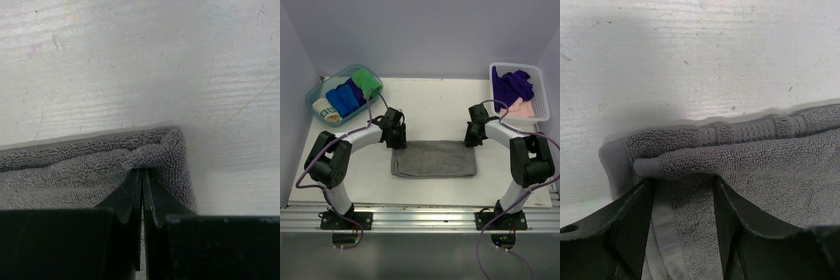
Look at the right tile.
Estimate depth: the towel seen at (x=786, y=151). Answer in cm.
16.3
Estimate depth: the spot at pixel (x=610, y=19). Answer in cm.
11.5
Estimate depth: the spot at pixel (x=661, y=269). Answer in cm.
18.1
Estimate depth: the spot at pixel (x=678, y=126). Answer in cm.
14.8
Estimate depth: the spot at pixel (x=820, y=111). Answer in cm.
17.0
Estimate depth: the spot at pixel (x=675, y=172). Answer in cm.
14.0
